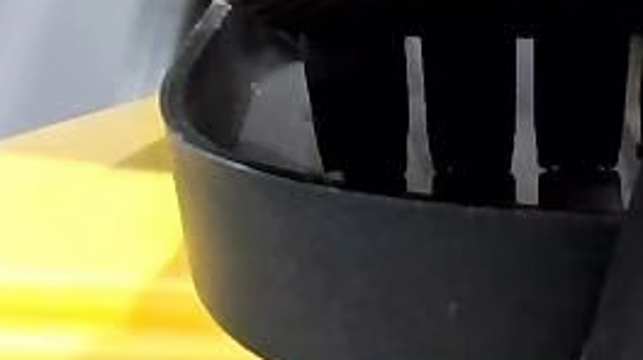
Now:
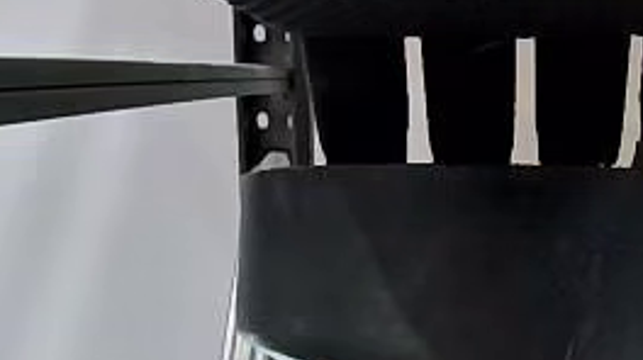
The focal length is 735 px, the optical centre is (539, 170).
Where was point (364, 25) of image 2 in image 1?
on the gripper
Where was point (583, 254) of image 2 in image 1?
moved
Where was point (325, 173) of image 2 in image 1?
on the gripper
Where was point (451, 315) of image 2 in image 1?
moved
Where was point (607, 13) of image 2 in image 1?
on the gripper
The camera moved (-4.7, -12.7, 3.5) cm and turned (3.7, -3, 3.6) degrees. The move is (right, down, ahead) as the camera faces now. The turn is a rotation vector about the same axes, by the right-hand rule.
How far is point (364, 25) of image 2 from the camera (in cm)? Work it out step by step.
Same point in image 1: it moves with the camera, so can't triangulate
Depth ≈ 9.1 cm
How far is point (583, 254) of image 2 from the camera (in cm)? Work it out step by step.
Same point in image 1: it moved, so can't triangulate
Depth ≈ 8.9 cm
